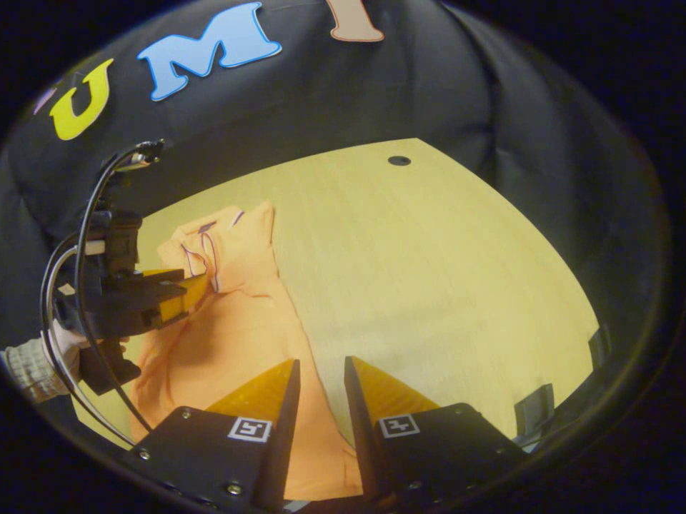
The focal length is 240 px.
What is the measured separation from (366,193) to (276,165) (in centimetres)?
32.2

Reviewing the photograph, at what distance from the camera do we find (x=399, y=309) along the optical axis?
23.4 centimetres

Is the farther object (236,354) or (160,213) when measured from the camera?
(160,213)

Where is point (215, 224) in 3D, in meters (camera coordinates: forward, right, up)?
(0.412, -0.259, 0.078)

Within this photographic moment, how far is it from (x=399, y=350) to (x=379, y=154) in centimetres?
50.9

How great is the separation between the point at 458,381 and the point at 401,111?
681 mm

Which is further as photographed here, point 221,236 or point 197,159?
point 197,159

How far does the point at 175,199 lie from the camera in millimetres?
538

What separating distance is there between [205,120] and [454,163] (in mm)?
613

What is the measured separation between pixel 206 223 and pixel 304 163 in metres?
0.306

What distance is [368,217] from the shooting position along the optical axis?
0.348 metres

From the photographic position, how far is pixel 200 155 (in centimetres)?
46.6

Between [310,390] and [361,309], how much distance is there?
0.110m

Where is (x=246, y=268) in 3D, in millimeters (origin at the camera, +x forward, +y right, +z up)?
(299, -134, -17)

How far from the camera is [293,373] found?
120 mm

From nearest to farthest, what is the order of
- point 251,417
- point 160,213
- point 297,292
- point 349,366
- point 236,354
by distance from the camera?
point 251,417
point 349,366
point 236,354
point 297,292
point 160,213

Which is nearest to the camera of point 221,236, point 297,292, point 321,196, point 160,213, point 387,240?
point 297,292

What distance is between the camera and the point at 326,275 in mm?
280

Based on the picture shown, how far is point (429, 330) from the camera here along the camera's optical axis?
0.212 metres

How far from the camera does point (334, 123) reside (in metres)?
0.511

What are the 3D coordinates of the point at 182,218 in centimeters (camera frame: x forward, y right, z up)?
(46.8, -40.2, 11.5)

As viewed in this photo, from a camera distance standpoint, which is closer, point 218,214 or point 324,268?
point 324,268

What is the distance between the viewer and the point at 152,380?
0.178 metres
